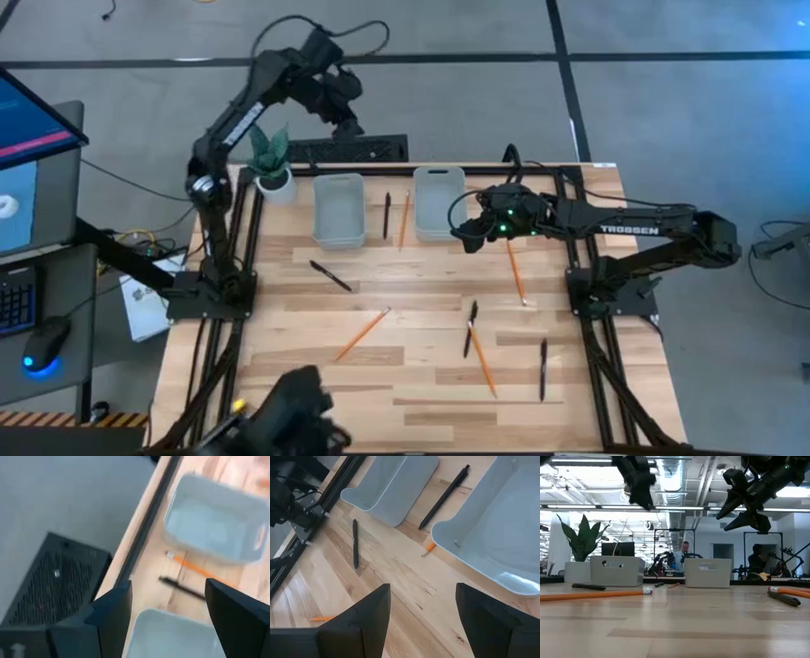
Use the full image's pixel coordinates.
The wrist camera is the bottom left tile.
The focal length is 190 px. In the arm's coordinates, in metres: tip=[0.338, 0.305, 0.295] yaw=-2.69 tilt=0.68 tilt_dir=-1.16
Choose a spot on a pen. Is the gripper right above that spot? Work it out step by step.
Pen: at (181, 588)
Spot straight below the gripper: (151, 611)
Gap right in the picture ≈ 0.063 m
Gap up in the picture ≈ 0.048 m
Picture right, in the arm's axes = (cos(yaw), sin(yaw)) = (cos(-2.69), sin(-2.69)) = (-0.900, -0.436)
Picture up, in the arm's axes = (-sin(yaw), cos(yaw)) = (0.436, -0.900)
Move = gap right · picture right + gap up · picture up = 0.063 · (-0.900, -0.436) + 0.048 · (0.436, -0.900) = (-0.036, -0.071) m
Target = tip + move = (0.338, 0.305) + (-0.036, -0.071) = (0.302, 0.234) m
Distance to move = √((-0.036)² + (-0.071)²) = 0.080 m
Lined up (within 0.02 m)? 0.080 ≥ 0.02, so no
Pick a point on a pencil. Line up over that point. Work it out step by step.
Pencil: at (196, 569)
Spot straight below the gripper: (151, 611)
Gap right in the picture ≈ 0.098 m
Gap up in the picture ≈ 0.088 m
Picture right, in the arm's axes = (cos(yaw), sin(yaw)) = (cos(-2.69), sin(-2.69)) = (-0.900, -0.436)
Picture up, in the arm's axes = (-sin(yaw), cos(yaw)) = (0.436, -0.900)
Move = gap right · picture right + gap up · picture up = 0.098 · (-0.900, -0.436) + 0.088 · (0.436, -0.900) = (-0.050, -0.122) m
Target = tip + move = (0.338, 0.305) + (-0.050, -0.122) = (0.288, 0.183) m
Distance to move = √((-0.050)² + (-0.122)²) = 0.132 m
Already lined up (within 0.02 m)? 0.132 ≥ 0.02, so no
